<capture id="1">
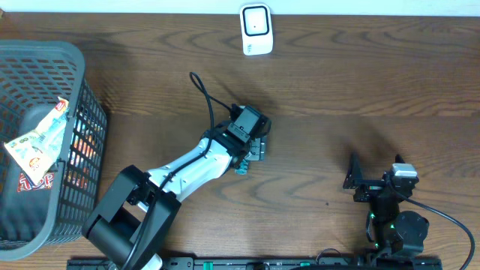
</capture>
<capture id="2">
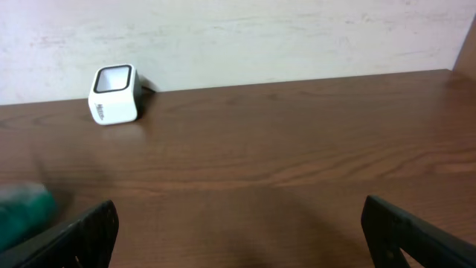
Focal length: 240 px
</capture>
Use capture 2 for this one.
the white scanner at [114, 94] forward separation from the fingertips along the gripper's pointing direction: 37.1 cm.
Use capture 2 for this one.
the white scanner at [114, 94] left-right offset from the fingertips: 23.3 cm left.
